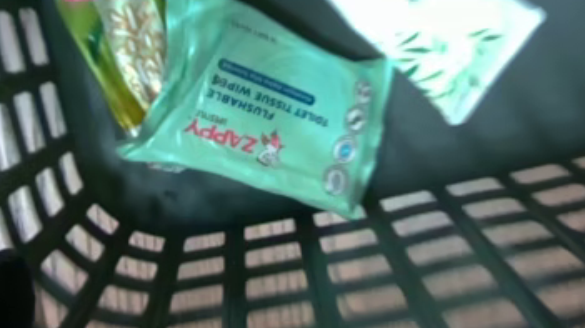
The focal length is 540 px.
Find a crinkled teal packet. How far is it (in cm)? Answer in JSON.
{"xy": [265, 112], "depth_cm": 24.8}
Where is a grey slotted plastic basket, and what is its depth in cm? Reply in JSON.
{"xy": [429, 295], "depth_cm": 21.1}
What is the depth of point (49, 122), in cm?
24.9
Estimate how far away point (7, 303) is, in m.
0.087
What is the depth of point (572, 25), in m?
0.298
